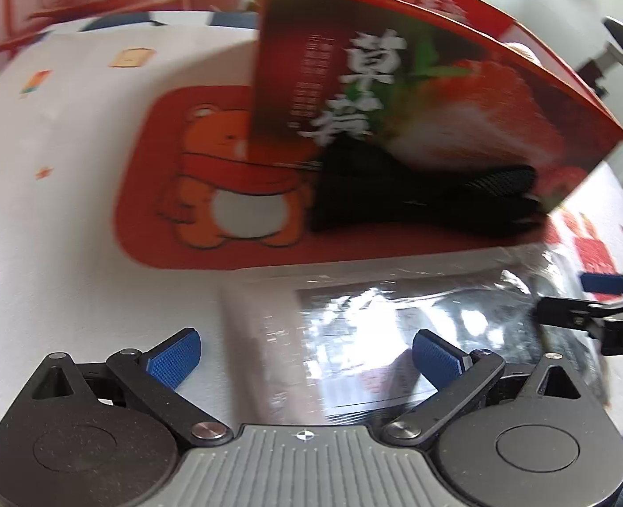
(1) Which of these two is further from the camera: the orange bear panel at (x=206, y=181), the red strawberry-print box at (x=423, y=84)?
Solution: Farther: the orange bear panel
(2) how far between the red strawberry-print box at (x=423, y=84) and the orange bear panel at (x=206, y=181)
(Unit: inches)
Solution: Estimated: 5.8 in.
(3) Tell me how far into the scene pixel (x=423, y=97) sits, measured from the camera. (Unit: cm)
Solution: Roughly 17.1 cm from the viewpoint.
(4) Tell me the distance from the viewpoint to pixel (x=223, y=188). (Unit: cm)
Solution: Pixel (x=223, y=188) sits about 20.6 cm away.
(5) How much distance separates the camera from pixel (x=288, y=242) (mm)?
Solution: Roughly 195 mm.
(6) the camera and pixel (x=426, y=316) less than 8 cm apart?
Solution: nope
